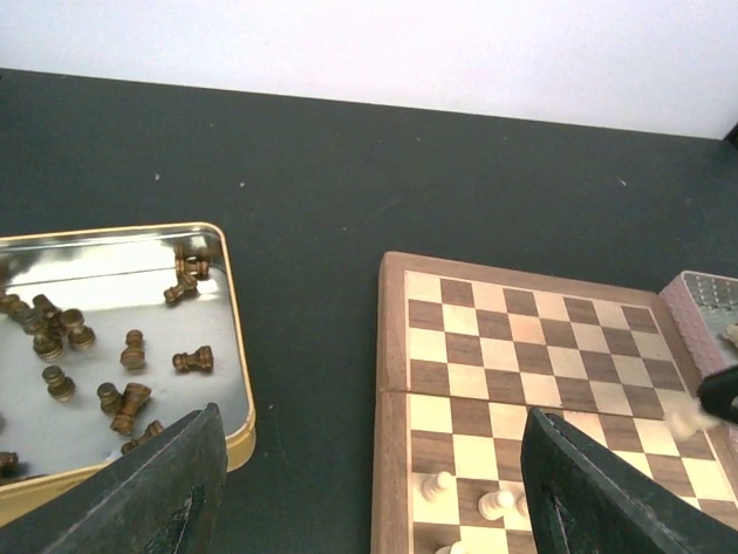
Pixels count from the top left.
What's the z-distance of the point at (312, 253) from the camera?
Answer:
Its depth is about 0.44 m.
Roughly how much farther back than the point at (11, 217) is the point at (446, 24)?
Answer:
It's 0.20 m farther away.
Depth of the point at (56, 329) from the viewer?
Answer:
0.33 m.
